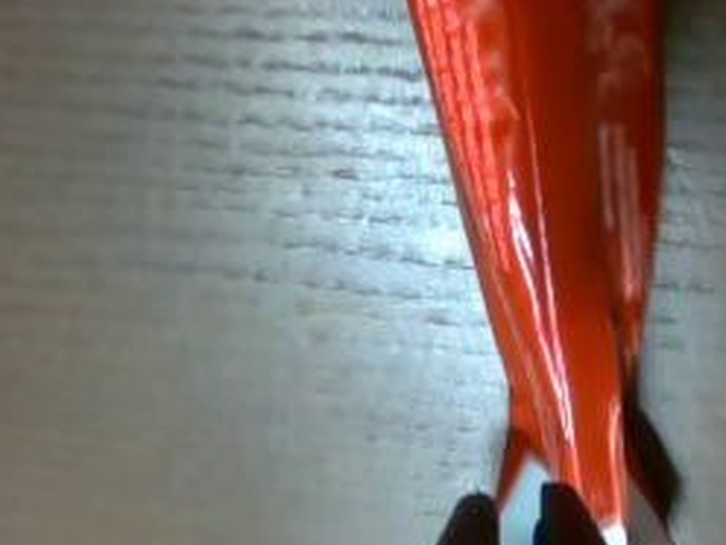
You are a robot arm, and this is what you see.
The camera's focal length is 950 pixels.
Operator: Depth of pixel (270, 344) from the viewer (inches)? Answer in a sentence.
Robot: Pixel (270, 344) sits about 5.9in away.
Operator: So how far away from us is pixel (724, 364) in this picture (inches)? Tell me briefly.
Robot: 5.2in, roughly.
Operator: Compute the depth difference, pixel (420, 473) minus pixel (522, 291). [inches] Answer in a sentence.
Robot: That's about 2.0in.
Operator: Estimate the camera's range to pixel (393, 455). [inches] Answer in a sentence.
Robot: It's about 6.2in away.
